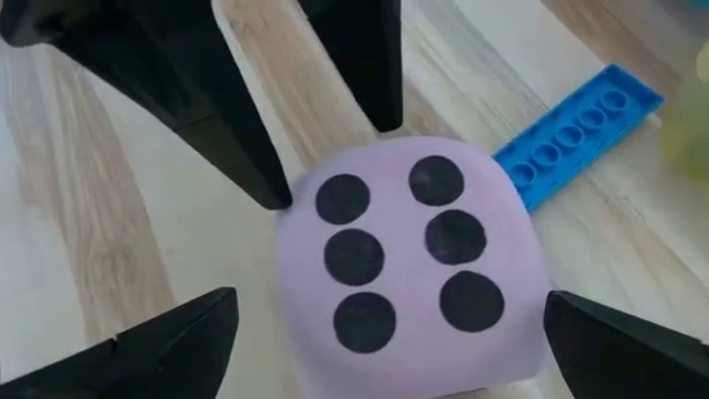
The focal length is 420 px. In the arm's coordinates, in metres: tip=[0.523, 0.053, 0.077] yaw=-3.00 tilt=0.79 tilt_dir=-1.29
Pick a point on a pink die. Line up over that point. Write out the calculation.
Pink die: pixel (412, 278)
Spot straight below the gripper: (398, 311)
Error right in the picture ≈ 0.004 m
Error up in the picture ≈ 0.009 m
Picture right, in the arm's axes = (cos(yaw), sin(yaw)) = (cos(-3.00), sin(-3.00)) = (-0.990, -0.141)
Picture up, in the arm's axes = (-sin(yaw), cos(yaw)) = (0.141, -0.990)
Move = error right * picture right + error up * picture up = 0.004 * (-0.990, -0.141) + 0.009 * (0.141, -0.990) = (-0.003, -0.009) m
Goal = tip + move = (0.523, 0.053) + (-0.003, -0.009) = (0.520, 0.044) m
Length of the move = sqrt((-0.003)^2 + (-0.009)^2) = 0.009 m
Lined up already (within 0.02 m)? 0.009 < 0.02, so yes
